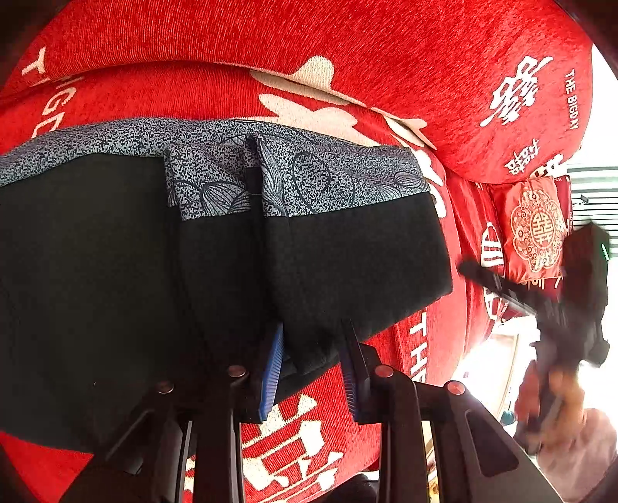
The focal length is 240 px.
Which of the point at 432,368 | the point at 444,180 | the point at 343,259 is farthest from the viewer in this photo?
the point at 444,180

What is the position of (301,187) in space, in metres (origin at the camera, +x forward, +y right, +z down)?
(0.147, -0.004, -0.048)

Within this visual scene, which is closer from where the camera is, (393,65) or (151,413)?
(151,413)

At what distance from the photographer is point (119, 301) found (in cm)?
9.7

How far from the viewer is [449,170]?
0.44 m

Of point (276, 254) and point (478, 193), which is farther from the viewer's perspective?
point (478, 193)

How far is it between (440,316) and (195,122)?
379mm

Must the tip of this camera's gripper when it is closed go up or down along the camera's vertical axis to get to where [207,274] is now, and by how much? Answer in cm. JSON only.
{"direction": "up", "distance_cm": 2.8}

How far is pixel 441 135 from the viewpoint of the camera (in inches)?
12.31

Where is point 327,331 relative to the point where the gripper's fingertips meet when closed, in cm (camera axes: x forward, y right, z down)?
(0.5, 1.2, 0.6)

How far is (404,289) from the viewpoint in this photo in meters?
0.17

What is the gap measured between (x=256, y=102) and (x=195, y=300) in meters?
0.18

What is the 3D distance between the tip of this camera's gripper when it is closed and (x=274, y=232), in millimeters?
55

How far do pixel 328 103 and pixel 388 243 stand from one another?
0.19 metres

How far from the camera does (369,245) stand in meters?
0.16

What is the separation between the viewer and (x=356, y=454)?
204 mm

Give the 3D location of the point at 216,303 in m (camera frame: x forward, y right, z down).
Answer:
(0.125, -0.051, 0.023)

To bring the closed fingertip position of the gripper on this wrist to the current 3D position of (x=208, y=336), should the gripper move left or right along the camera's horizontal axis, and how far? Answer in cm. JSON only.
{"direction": "left", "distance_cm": 5.5}

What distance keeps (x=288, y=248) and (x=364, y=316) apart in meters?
0.07

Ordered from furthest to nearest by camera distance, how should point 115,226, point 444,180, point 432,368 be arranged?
point 444,180 > point 432,368 > point 115,226

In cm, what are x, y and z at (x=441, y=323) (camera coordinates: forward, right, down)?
(31.8, 20.6, 9.5)

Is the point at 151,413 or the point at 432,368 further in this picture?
the point at 432,368

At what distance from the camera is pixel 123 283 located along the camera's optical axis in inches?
3.95

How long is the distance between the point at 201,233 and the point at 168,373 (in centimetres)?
8.4

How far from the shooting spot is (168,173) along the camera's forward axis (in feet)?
0.39

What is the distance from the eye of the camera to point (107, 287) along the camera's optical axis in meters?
0.09

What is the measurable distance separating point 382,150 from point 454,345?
356 mm
